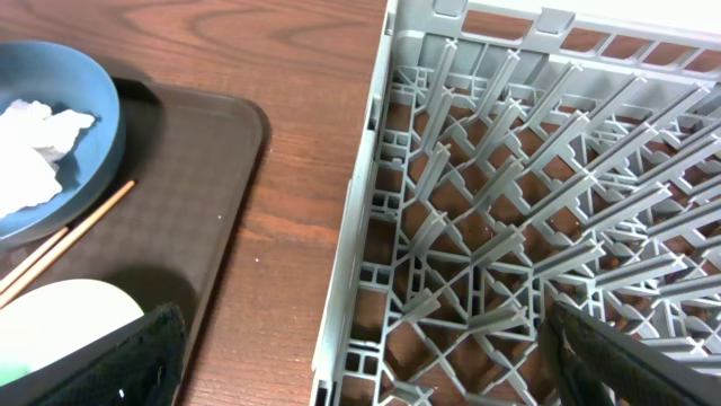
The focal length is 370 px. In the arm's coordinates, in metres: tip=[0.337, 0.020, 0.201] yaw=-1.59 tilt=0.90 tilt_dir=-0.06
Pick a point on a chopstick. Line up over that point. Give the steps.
Chopstick: pixel (46, 259)
Going straight down, the gripper lands at: (346, 364)
Gap right in the picture ≈ -0.247 m
Gap up in the picture ≈ 0.077 m
Picture right, in the arm's axes = (cos(yaw), sin(yaw)) = (cos(-1.59), sin(-1.59)) = (-0.019, -1.000)
Picture up, in the arm's axes = (-sin(yaw), cos(yaw)) = (1.000, -0.019)
Move = gap right × picture right + gap up × picture up = -0.247 × (-0.019, -1.000) + 0.077 × (1.000, -0.019) = (0.082, 0.246) m
Goal = tip + move = (0.337, 0.020) + (0.082, 0.246) = (0.419, 0.266) m
Length of the move = √(0.082² + 0.246²) = 0.259 m
Lined up before the move (within 0.02 m)? 0.259 ≥ 0.02, so no
